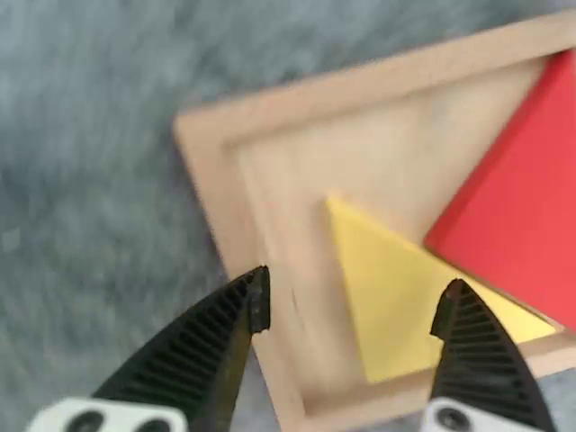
(1) Find the distance between pixel <296, 33> and the camera. (Unit: inches) Digits only.
Solution: 4.4
(2) Find the distance between pixel <517, 382> and the camera. (Unit: inches) Digits only.
Solution: 3.2
(3) Find the distance between pixel <148, 169> and the camera. (Unit: inches) Digits only.
Solution: 4.6
(4) Find the distance between pixel <493, 208> and the camera. (Unit: inches) Digits only.
Solution: 5.0
(5) Find the distance between pixel <214, 46> and the camera. (Unit: inches) Digits only.
Solution: 4.4
(6) Find the distance between pixel <35, 166> and the camera. (Unit: inches) Digits only.
Solution: 4.5
(7) Measure how far pixel <517, 382> and pixel <214, 46> are from each other. (Unit: inches) Digits only.
Solution: 4.3
